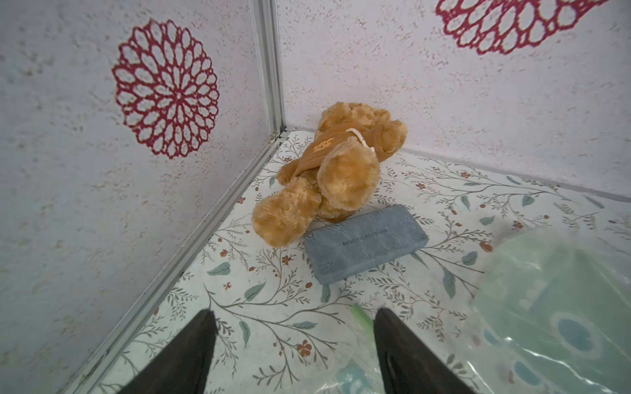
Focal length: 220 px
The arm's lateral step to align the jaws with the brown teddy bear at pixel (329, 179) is three centimetres right.
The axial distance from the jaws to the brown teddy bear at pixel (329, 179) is thirteen centimetres.
